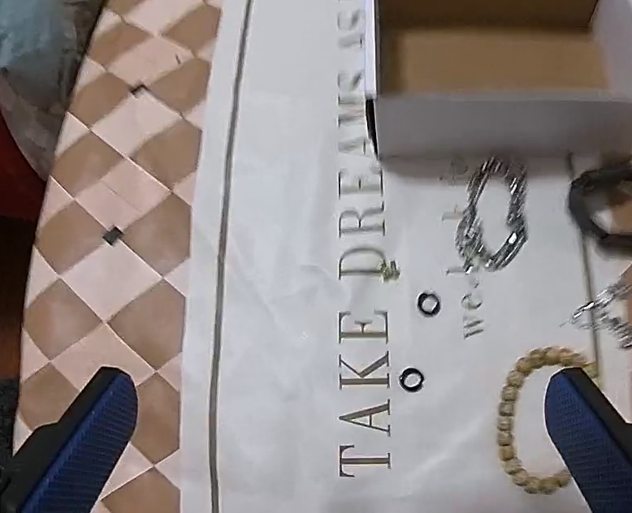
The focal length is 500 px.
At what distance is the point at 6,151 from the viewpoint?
18.93 inches

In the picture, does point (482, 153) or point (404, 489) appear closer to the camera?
point (404, 489)

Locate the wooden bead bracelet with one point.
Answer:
(530,426)

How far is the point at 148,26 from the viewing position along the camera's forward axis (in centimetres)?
38.1

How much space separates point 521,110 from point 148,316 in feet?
0.83

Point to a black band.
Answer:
(619, 215)

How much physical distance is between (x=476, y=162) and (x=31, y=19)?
392 mm

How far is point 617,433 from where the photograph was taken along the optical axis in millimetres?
78

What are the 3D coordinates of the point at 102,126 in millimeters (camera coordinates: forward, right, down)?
(354, -167, -99)

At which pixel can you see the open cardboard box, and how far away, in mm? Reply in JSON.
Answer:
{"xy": [497, 32], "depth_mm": 324}

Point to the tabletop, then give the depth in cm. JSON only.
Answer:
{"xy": [140, 130], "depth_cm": 34.6}

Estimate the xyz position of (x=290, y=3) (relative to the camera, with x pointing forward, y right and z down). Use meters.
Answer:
(0.363, -0.022, -0.202)

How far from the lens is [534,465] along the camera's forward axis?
243 millimetres

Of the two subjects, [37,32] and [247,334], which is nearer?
[247,334]

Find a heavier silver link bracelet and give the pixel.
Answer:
[497,215]

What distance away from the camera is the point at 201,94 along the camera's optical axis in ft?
1.14

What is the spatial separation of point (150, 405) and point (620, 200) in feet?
1.06

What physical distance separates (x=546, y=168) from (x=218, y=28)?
271 millimetres

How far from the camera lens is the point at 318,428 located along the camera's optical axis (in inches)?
10.58

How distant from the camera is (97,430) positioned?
0.09 metres

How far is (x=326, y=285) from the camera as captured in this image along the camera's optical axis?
0.958 ft
